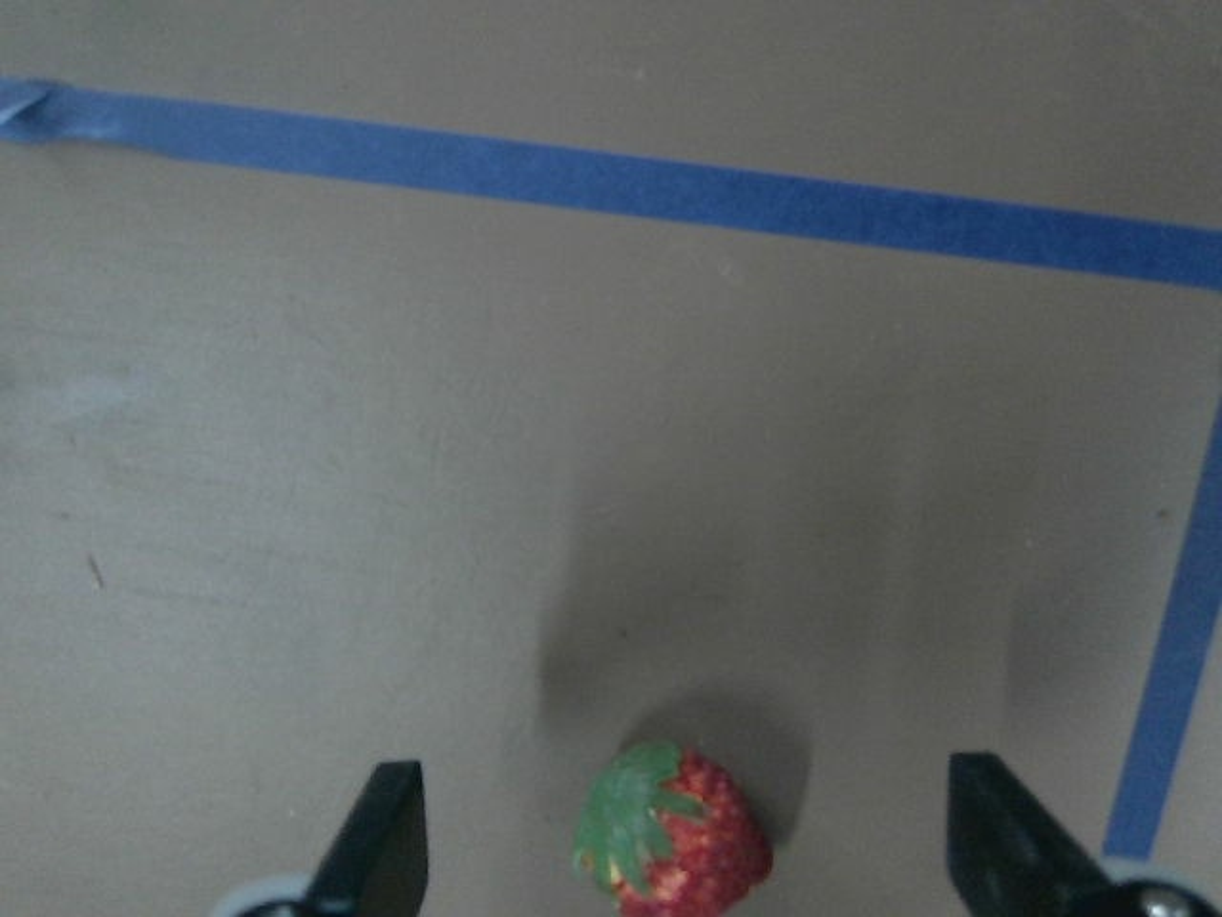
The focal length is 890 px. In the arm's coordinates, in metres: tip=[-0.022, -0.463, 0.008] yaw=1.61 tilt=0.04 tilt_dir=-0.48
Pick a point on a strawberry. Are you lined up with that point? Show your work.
Strawberry: at (673, 841)
Where the gripper would land: (681, 780)
Error right in the image ≈ -0.002 m
Error up in the image ≈ -0.004 m
Image right, in the arm's axes = (cos(yaw), sin(yaw)) = (cos(1.61), sin(1.61)) = (-0.039, 0.999)
Image up, in the arm's axes = (-sin(yaw), cos(yaw)) = (-0.999, -0.039)
Move = error right · image right + error up · image up = -0.002 · (-0.039, 0.999) + (-0.004) · (-0.999, -0.039) = (0.004, -0.002) m
Goal = tip + move = (-0.022, -0.463) + (0.004, -0.002) = (-0.018, -0.465) m
Distance to move = √(0.004² + (-0.002)²) = 0.004 m
Lined up (within 0.02 m)? 0.004 < 0.02, so yes
